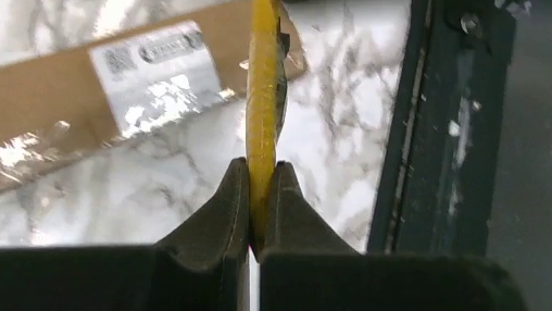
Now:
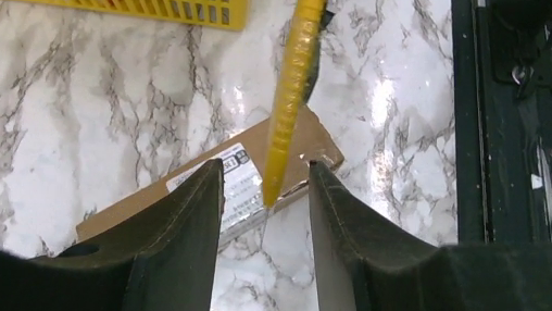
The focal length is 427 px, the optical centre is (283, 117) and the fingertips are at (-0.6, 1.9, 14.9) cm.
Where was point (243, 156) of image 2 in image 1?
[196, 38]
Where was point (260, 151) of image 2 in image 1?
[218, 39]
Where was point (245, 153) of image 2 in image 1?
[198, 36]
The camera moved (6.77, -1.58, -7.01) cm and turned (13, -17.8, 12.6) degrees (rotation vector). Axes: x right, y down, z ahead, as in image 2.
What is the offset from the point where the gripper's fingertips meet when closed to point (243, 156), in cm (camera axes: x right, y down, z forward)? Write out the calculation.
Match in image 1: (196, 38)
Lens distortion: small
With the camera's turn undone = (196, 38) rotated by (-13, 17.8, -12.6) degrees = (326, 142)
Shift in x = 326 - 243 = 83 px
Pixels from centre = 326 - 283 = 43 px
Depth = (focal length * move right - pixels from centre * move ahead) / shift = (427 * 6.77 - 43 * (-7.01)) / 83 = (2890.79 - (-301.43)) / 83 = 3192.22 / 83 = 38.5 cm
Right of the camera = (x - centre x) * depth / focal length = (243 - 283) * 38.5 / 427 = -3.6 cm
Down from the camera = (y - centre y) * depth / focal length = (156 - 117) * 38.5 / 427 = 3.5 cm
From the fingertips = (right, down, depth) - fingertips = (-3.6, 3.5, 38.5) - (-0.6, 1.9, 14.9) = (-3.0, 1.6, 23.6) cm
Between the fingers? no
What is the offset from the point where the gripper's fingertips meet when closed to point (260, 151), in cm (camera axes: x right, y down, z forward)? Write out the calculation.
Match in image 1: (218, 39)
Lens distortion: small
With the camera's turn undone = (218, 39) rotated by (-13, 17.8, -12.6) degrees = (347, 138)
Shift in x = 347 - 260 = 87 px
Pixels from centre = 347 - 283 = 64 px
Depth = (focal length * move right - pixels from centre * move ahead) / shift = (427 * 6.77 - 64 * (-7.01)) / 87 = (2890.79 - (-448.64)) / 87 = 3339.43 / 87 = 38.4 cm
Right of the camera = (x - centre x) * depth / focal length = (260 - 283) * 38.4 / 427 = -2.1 cm
Down from the camera = (y - centre y) * depth / focal length = (151 - 117) * 38.4 / 427 = 3.1 cm
From the fingertips = (right, down, depth) - fingertips = (-2.1, 3.1, 38.4) - (-0.6, 1.9, 14.9) = (-1.5, 1.2, 23.5) cm
Between the fingers? no
